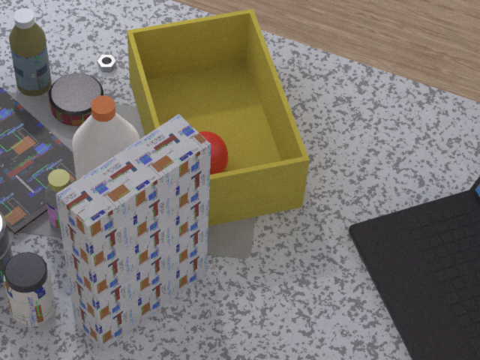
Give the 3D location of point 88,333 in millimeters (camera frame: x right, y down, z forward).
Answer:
(-207, 210, 1640)

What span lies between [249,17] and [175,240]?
1.486 ft

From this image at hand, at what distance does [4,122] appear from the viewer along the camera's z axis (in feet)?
6.026

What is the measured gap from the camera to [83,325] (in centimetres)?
163.8

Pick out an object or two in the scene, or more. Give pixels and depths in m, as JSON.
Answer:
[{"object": "box", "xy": [136, 230], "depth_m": 1.478}, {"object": "nut", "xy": [106, 67], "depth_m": 1.922}]

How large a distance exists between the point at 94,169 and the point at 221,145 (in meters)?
0.368

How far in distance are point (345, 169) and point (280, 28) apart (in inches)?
50.65

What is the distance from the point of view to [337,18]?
309.9cm

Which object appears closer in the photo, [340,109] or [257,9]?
[340,109]

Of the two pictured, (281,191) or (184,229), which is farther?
(281,191)

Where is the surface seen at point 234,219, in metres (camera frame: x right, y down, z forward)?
(-0.008, 0.058, 1.770)

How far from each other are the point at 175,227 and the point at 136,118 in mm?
375

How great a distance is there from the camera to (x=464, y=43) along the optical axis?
3.065 m

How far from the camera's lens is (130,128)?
154.9 centimetres

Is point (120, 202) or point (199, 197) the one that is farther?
point (199, 197)

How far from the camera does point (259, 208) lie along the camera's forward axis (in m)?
1.765

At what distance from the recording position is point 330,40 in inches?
120.22

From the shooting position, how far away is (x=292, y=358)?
164.8cm
